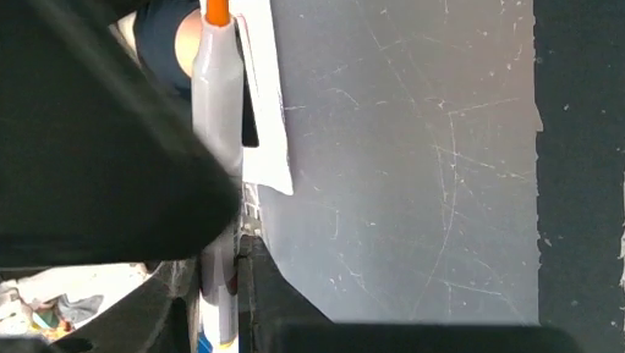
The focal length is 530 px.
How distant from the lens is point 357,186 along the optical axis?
0.48 meters

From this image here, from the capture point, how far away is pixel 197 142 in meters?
0.07

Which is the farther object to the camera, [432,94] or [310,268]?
[310,268]

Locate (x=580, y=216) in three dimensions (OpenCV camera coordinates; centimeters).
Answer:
(14.7, 2.3, 31.1)

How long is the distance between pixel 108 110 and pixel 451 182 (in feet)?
1.14

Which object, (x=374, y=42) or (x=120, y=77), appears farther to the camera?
(x=374, y=42)

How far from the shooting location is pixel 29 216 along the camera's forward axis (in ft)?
0.20

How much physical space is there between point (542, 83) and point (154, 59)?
2.284ft

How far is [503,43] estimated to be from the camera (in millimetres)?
325

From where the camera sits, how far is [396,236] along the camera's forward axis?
455mm

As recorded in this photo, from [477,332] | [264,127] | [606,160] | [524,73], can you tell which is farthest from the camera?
[264,127]

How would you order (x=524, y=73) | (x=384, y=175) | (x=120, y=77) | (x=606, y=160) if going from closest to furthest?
(x=120, y=77), (x=606, y=160), (x=524, y=73), (x=384, y=175)

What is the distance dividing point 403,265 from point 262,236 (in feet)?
0.89

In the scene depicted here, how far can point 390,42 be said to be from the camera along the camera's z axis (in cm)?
40.4

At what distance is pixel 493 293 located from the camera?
1.242 ft

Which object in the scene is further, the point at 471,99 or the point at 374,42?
the point at 374,42

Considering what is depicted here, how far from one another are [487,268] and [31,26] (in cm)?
36.7

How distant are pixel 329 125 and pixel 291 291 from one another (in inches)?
16.09

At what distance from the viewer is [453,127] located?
37.3cm

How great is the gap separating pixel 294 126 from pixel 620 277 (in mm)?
329

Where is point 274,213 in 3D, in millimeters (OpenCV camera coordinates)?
(-48, 45, 643)

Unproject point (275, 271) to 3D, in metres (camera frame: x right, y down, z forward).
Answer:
(-0.008, 0.019, 0.107)

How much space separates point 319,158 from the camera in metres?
0.53
